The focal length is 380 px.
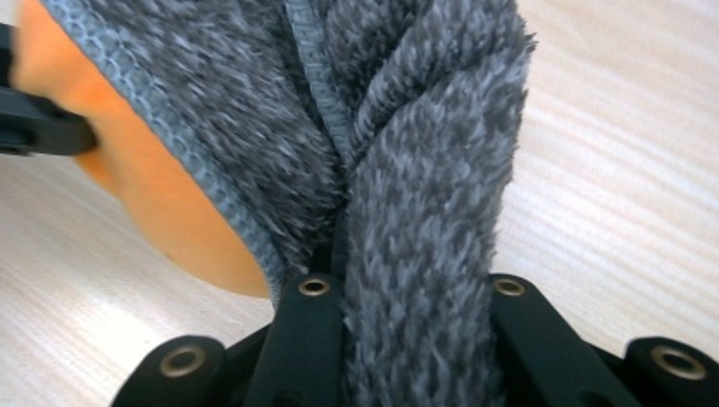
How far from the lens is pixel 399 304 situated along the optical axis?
0.216 feet

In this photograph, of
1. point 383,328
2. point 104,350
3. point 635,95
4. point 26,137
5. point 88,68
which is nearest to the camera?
point 383,328

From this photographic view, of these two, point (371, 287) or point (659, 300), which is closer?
point (371, 287)

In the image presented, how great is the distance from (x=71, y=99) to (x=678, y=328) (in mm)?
244

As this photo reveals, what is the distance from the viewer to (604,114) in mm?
204

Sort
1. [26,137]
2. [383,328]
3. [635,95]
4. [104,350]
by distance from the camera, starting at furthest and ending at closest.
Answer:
[635,95] > [104,350] > [26,137] > [383,328]

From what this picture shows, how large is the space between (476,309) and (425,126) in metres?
0.036

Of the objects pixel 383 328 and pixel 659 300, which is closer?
pixel 383 328

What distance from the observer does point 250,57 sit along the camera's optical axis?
0.347 feet

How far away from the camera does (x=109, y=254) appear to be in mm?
176

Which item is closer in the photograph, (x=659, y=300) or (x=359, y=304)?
(x=359, y=304)

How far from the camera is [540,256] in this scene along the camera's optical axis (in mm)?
180

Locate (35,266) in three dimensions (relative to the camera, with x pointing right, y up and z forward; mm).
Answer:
(-152, -30, 174)

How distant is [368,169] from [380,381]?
1.58 inches

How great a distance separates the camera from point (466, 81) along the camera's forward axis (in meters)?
0.074

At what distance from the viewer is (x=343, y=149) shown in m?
0.097

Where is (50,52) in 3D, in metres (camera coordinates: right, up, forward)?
(-0.072, 0.035, 0.086)

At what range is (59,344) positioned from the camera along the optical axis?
0.537 ft

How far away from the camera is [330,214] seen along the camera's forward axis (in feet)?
0.326

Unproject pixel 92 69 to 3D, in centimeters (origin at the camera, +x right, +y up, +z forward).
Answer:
(-6.2, 3.1, 8.5)

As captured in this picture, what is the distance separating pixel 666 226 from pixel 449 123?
0.582ft

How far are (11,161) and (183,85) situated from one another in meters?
0.176
